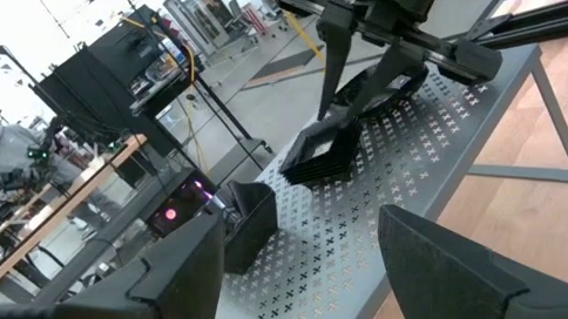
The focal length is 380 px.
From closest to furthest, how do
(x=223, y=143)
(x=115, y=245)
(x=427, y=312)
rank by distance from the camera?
(x=427, y=312)
(x=115, y=245)
(x=223, y=143)

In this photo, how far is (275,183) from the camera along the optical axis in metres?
0.394

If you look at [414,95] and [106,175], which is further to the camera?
[106,175]

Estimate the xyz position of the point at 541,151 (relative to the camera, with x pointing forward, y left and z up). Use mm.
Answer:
(424, -278, 8)

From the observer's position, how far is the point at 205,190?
245.6 cm

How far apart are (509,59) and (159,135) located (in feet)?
9.171

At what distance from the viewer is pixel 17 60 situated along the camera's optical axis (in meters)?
2.591

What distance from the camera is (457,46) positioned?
278 mm

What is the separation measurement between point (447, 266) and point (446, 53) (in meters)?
0.247

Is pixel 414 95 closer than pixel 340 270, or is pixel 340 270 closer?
pixel 340 270

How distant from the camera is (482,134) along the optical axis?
0.896 feet

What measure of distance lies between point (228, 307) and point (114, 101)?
8.952 ft

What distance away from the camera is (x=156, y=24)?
2.483 m

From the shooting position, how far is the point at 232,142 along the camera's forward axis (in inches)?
136.89

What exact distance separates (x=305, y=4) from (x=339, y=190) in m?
0.153

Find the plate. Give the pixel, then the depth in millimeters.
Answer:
[320,154], 335 millimeters

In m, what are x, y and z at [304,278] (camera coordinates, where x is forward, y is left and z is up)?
(0.259, -0.013, -0.080)

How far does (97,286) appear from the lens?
6.2 centimetres
